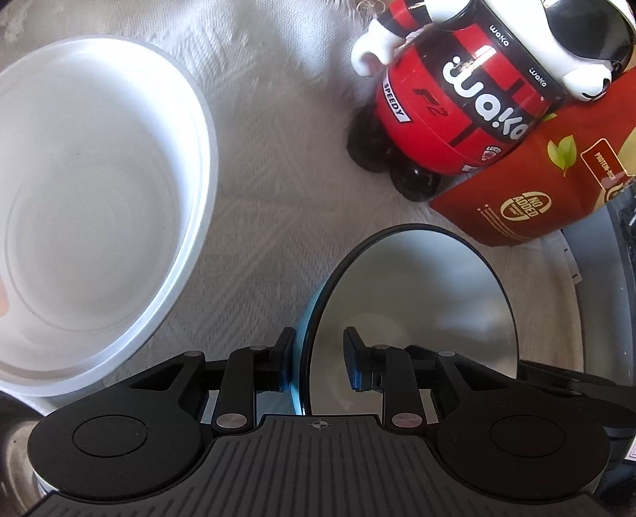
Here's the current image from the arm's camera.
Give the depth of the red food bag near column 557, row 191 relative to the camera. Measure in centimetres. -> About 16.7 cm
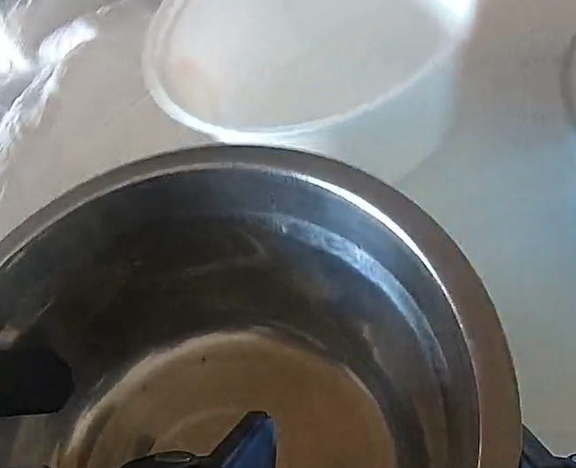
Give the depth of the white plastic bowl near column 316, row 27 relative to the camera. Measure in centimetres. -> About 35.2 cm
